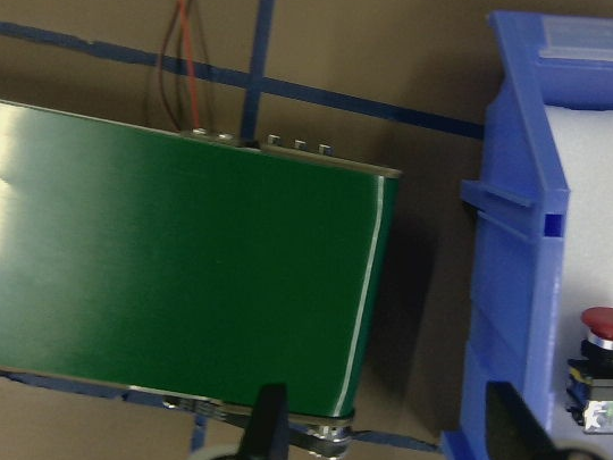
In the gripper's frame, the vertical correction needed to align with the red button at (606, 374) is 63 millimetres down.
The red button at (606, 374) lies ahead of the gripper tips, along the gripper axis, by 176 millimetres.
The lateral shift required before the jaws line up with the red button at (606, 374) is 156 millimetres right.
